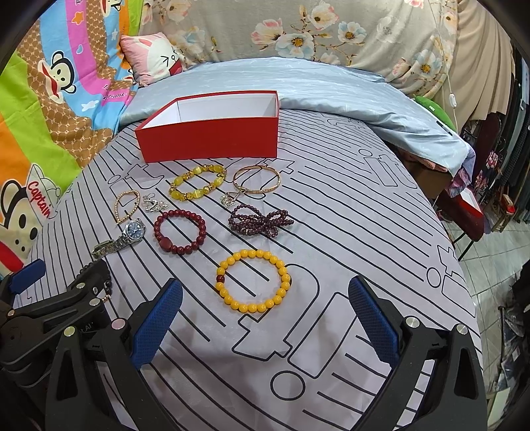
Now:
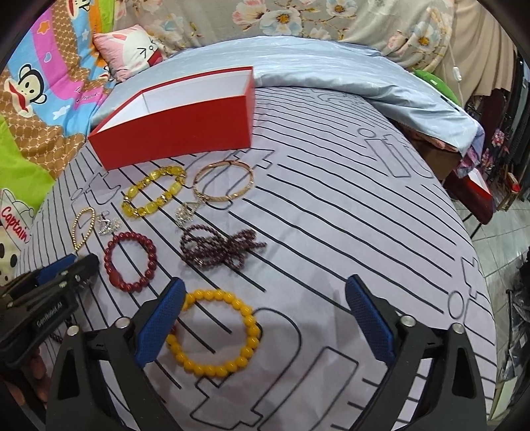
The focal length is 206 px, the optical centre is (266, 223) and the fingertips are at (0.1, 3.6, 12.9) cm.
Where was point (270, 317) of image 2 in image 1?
[296, 270]
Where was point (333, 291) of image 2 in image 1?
[340, 256]
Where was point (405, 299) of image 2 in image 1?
[392, 266]
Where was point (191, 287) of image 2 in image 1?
[237, 249]
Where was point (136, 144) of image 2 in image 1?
[175, 144]
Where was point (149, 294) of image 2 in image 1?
[198, 255]
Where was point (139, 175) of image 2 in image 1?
[182, 169]
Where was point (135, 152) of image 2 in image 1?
[175, 151]
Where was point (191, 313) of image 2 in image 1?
[236, 267]
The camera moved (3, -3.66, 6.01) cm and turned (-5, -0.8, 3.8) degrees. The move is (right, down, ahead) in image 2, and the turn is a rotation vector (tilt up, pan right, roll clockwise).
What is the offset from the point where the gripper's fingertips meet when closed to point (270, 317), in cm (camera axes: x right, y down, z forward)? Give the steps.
Same point in image 1: (296, 270)
Lens distortion: small
With the camera's turn undone = (296, 270) rotated by (5, 0.8, -3.8) degrees = (301, 249)
Parallax in y = 249 - 317 = -68 px
Pixels from centre = 249 - 223 = 26 px
Depth = (focal length * move down - pixels from centre * move ahead) / parallax = (206 * (-3.66) - 26 * 6.01) / (-68) = (-753.96 - 156.26) / (-68) = -910.22 / (-68) = 13.4 cm
Right of the camera ~ 0.3 cm
Down from the camera ~ 6.6 cm
Offset = (right, down, depth) - fingertips = (0.3, 6.6, 13.4) - (0.1, 3.6, 12.9) = (0.2, 3.0, 0.5) cm
Between the fingers? no
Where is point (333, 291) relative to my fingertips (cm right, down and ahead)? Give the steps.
Same point in image 1: (340, 256)
Lens distortion: small
With the camera's turn undone = (340, 256) rotated by (5, 0.8, -3.8) degrees = (344, 233)
Parallax in y = 233 - 291 = -58 px
Pixels from centre = 233 - 223 = 10 px
Depth = (focal length * move down - pixels from centre * move ahead) / parallax = (206 * (-3.66) - 10 * 6.01) / (-58) = (-753.96 - 60.1) / (-58) = -814.06 / (-58) = 14.0 cm
Right of the camera ~ 4.9 cm
Down from the camera ~ 5.0 cm
Offset = (right, down, depth) - fingertips = (4.9, 5.0, 14.0) - (0.1, 3.6, 12.9) = (4.8, 1.4, 1.1) cm
Between the fingers? maybe
